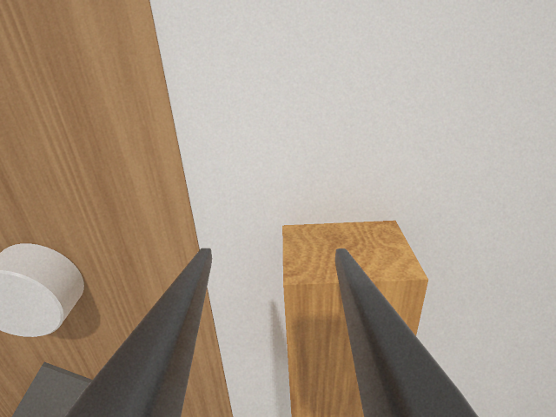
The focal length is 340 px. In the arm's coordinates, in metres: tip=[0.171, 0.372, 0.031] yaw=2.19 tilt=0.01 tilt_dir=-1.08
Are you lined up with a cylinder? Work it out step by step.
Cylinder: pixel (36, 289)
Spot straight below the gripper: (275, 157)
Error right in the picture: about -0.122 m
Error up in the picture: about -0.062 m
Picture right, in the arm's axes = (cos(yaw), sin(yaw)) = (cos(2.19), sin(2.19)) = (-0.580, 0.814)
Picture up, in the arm's axes = (-sin(yaw), cos(yaw)) = (-0.814, -0.580)
Move = error right * picture right + error up * picture up = -0.122 * (-0.580, 0.814) + (-0.062) * (-0.814, -0.580) = (0.121, -0.063) m
New position = tip + move = (0.171, 0.372) + (0.121, -0.063) = (0.292, 0.309) m
Distance to move = sqrt(0.121^2 + (-0.063)^2) = 0.136 m
Lined up (within 0.02 m)? 0.136 >= 0.02, so no
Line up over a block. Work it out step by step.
Block: pixel (322, 309)
Spot straight below the gripper: (275, 157)
Error right in the picture: about 0.021 m
Error up in the picture: about -0.053 m
Picture right, in the arm's axes = (cos(yaw), sin(yaw)) = (cos(2.19), sin(2.19)) = (-0.580, 0.814)
Picture up, in the arm's axes = (-sin(yaw), cos(yaw)) = (-0.814, -0.580)
Move = error right * picture right + error up * picture up = 0.021 * (-0.580, 0.814) + (-0.053) * (-0.814, -0.580) = (0.031, 0.048) m
New position = tip + move = (0.171, 0.372) + (0.031, 0.048) = (0.202, 0.420) m
Distance to move = sqrt(0.031^2 + 0.048^2) = 0.057 m
Lined up before moving (within 0.02 m)? 0.057 >= 0.02, so no
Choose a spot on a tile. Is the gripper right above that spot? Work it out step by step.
Tile: pixel (51, 393)
Spot straight below the gripper: (275, 157)
Error right in the picture: about -0.167 m
Error up in the picture: about -0.187 m
Picture right, in the arm's axes = (cos(yaw), sin(yaw)) = (cos(2.19), sin(2.19)) = (-0.580, 0.814)
Picture up, in the arm's axes = (-sin(yaw), cos(yaw)) = (-0.814, -0.580)
Move = error right * picture right + error up * picture up = -0.167 * (-0.580, 0.814) + (-0.187) * (-0.814, -0.580) = (0.249, -0.027) m
New position = tip + move = (0.171, 0.372) + (0.249, -0.027) = (0.420, 0.345) m
Distance to move = sqrt(0.249^2 + (-0.027)^2) = 0.250 m
Lined up (within 0.02 m)? 0.250 >= 0.02, so no
